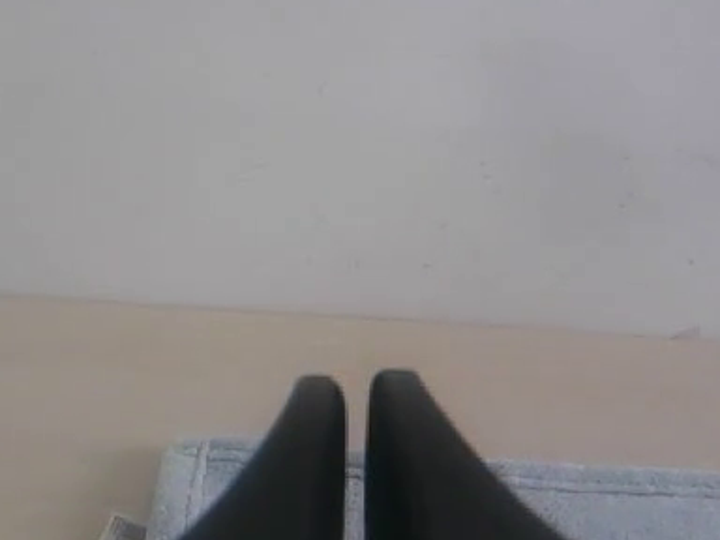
Which is closer: the label near <120, 535>, point <164, 205>?
=> The label near <120, 535>.
Please identify which of point <437, 531> and point <475, 364> is nearest the camera.
=> Point <437, 531>.
Which is at less depth: point <435, 201> or point <707, 492>?
=> Point <707, 492>.
Point <325, 362> is how far from the camera? No need to be exact. Write numbers in words.
=> Six hundred fifty-four millimetres.
How far is point <569, 66> from me, looking through this camera? No need to be exact. Write numbers in words.
=> Six hundred forty-nine millimetres.
